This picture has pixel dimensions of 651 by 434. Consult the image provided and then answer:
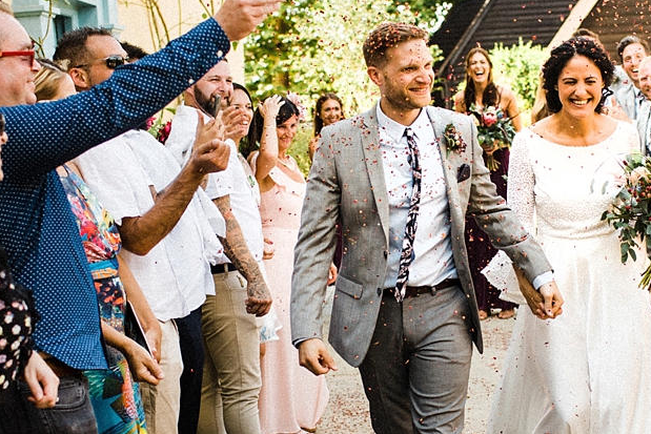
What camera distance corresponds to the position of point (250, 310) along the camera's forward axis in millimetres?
4742

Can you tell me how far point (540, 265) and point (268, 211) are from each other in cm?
259

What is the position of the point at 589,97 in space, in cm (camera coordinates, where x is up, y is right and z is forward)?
(62, 136, 460)

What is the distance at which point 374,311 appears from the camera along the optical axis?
3849mm

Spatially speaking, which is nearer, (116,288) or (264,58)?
(116,288)

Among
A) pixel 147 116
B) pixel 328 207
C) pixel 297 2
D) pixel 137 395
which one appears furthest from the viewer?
pixel 297 2

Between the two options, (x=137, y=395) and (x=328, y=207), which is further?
(x=328, y=207)

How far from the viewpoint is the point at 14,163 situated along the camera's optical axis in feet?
8.34

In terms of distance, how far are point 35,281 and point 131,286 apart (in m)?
0.92

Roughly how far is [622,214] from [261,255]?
209cm

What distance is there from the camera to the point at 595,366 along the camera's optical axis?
4324 millimetres

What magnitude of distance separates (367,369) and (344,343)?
20 centimetres

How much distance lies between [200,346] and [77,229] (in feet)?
6.01

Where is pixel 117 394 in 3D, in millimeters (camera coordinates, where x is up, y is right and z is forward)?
(-611, -706, 3192)

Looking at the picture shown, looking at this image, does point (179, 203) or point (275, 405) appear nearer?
point (179, 203)

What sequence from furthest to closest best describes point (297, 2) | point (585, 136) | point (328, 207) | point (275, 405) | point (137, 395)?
1. point (297, 2)
2. point (275, 405)
3. point (585, 136)
4. point (328, 207)
5. point (137, 395)

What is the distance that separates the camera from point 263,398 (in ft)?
20.6

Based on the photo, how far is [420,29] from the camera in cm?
394

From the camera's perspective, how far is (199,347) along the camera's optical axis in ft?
15.0

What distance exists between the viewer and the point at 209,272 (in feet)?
14.3

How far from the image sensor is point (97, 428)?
2.92m

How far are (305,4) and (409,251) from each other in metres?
23.2

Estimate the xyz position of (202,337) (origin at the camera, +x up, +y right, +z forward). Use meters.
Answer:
(-0.63, -0.64, 4.83)
